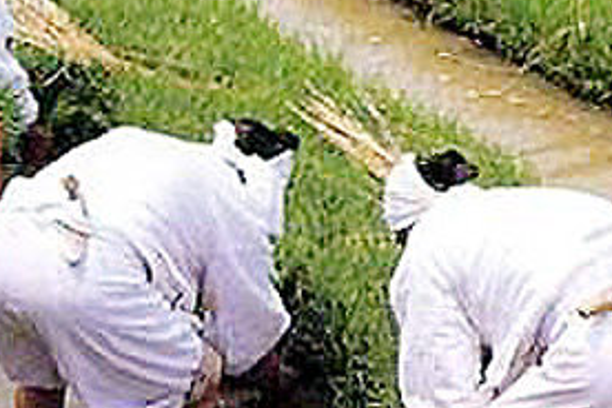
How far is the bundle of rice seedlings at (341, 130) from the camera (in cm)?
549.2
